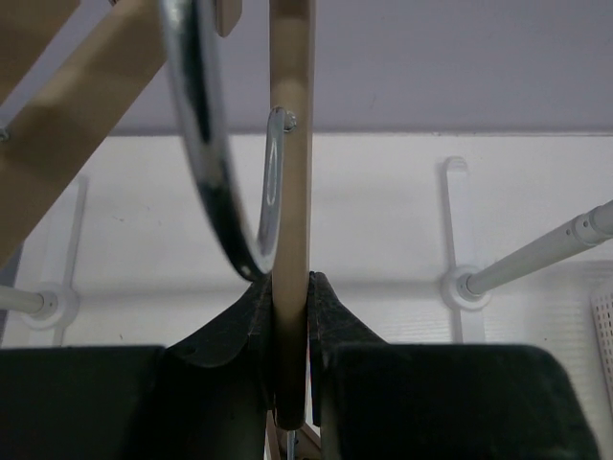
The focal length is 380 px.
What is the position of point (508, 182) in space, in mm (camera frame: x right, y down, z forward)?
(288, -76, 538)

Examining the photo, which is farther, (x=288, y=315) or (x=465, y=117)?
(x=465, y=117)

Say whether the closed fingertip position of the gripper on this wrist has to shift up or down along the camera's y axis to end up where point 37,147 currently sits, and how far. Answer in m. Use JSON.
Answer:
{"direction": "up", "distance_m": 0.045}

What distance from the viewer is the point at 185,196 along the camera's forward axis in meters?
0.53

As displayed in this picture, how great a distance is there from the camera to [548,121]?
1.765 feet

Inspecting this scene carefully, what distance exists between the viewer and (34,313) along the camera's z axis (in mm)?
436

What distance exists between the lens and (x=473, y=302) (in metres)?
0.46

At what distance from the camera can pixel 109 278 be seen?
1.617ft

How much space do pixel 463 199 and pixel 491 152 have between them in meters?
0.10

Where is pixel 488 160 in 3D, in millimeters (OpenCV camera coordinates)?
(265, -110, 548)

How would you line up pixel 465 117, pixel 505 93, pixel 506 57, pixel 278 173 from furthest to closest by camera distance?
pixel 465 117, pixel 505 93, pixel 506 57, pixel 278 173

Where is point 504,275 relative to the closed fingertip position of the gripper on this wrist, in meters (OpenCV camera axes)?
(0.198, 0.023, 0.217)

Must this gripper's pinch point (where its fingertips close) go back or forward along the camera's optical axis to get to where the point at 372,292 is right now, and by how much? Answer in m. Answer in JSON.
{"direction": "forward", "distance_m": 0.342}

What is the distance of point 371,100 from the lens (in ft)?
1.62

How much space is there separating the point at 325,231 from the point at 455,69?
25.5cm

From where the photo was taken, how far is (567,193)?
535 millimetres

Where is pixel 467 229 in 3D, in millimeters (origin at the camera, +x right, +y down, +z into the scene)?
(214, -8, 504)

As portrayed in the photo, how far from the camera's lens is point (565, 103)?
0.50 m

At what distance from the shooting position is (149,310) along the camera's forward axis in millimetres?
482

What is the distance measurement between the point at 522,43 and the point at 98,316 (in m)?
0.60

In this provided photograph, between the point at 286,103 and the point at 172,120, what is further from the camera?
the point at 172,120

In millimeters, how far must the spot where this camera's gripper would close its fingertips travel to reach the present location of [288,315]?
41

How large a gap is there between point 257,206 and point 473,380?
1.635 ft

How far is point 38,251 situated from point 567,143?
770 millimetres

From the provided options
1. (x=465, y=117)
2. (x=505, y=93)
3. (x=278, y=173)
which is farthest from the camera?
(x=465, y=117)

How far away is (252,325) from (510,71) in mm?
486

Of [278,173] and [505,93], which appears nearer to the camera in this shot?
[278,173]
